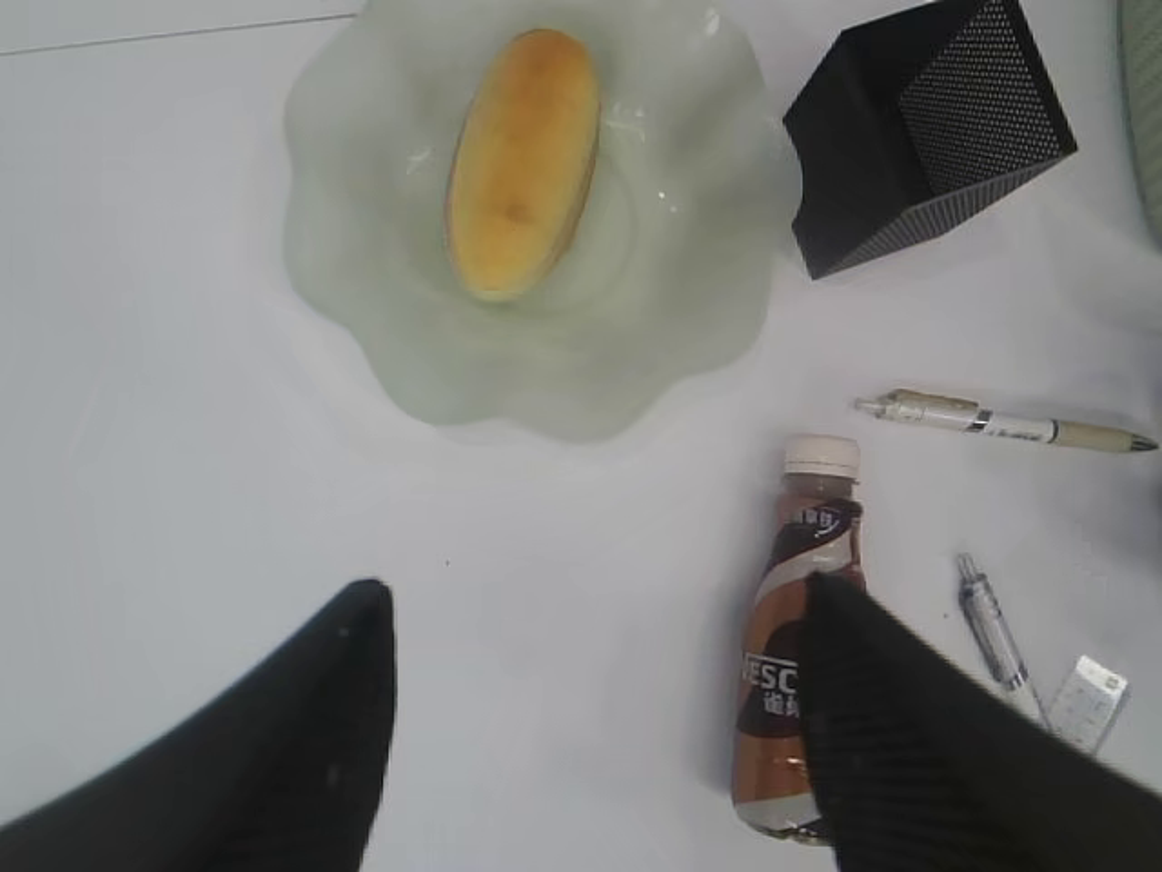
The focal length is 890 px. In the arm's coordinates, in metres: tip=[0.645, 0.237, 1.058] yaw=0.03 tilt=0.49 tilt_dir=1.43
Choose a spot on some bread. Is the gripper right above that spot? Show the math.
Bread: pixel (521, 171)
Going straight down, the gripper lands at: (531, 545)
Offset right in the picture: about -0.008 m
Offset up in the picture: about 0.152 m
Picture right, in the arm's axes = (cos(yaw), sin(yaw)) = (cos(0.03), sin(0.03)) = (1.000, 0.030)
Picture up, in the arm's axes = (-sin(yaw), cos(yaw)) = (-0.030, 1.000)
Move = offset right * picture right + offset up * picture up = -0.008 * (1.000, 0.030) + 0.152 * (-0.030, 1.000) = (-0.013, 0.152) m
New position = tip + move = (0.645, 0.237) + (-0.013, 0.152) = (0.632, 0.389) m
Distance to move = sqrt((-0.013)^2 + 0.152^2) = 0.153 m
Lined up (within 0.02 m)? 0.153 >= 0.02, so no
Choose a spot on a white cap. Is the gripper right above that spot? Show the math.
White cap: pixel (817, 455)
Going straight down, the gripper lands at: (531, 545)
Offset right in the picture: about 0.121 m
Offset up in the picture: about 0.041 m
Picture right, in the arm's axes = (cos(yaw), sin(yaw)) = (cos(0.03), sin(0.03)) = (1.000, 0.030)
Picture up, in the arm's axes = (-sin(yaw), cos(yaw)) = (-0.030, 1.000)
Move = offset right * picture right + offset up * picture up = 0.121 * (1.000, 0.030) + 0.041 * (-0.030, 1.000) = (0.120, 0.045) m
New position = tip + move = (0.645, 0.237) + (0.120, 0.045) = (0.765, 0.282) m
Distance to move = sqrt(0.120^2 + 0.045^2) = 0.128 m
Lined up (within 0.02 m)? 0.128 >= 0.02, so no
